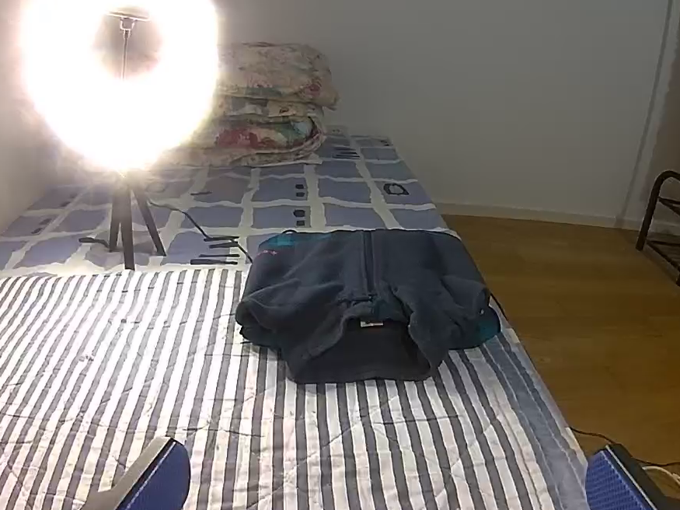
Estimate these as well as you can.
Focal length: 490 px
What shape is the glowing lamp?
The lamp is shaped like a ring.

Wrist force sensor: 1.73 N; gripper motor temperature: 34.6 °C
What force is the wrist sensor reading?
The wrist force sensor reads 1.73 N.

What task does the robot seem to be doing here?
Folding a jacket

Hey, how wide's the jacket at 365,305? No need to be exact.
roughly 301 millimeters

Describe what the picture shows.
A dark zip-up garment lies on a bed with striped and checked covers, with a bright light on a tripod and a pile of folded bedding behind it, and parts of a gripper at the bottom edge.

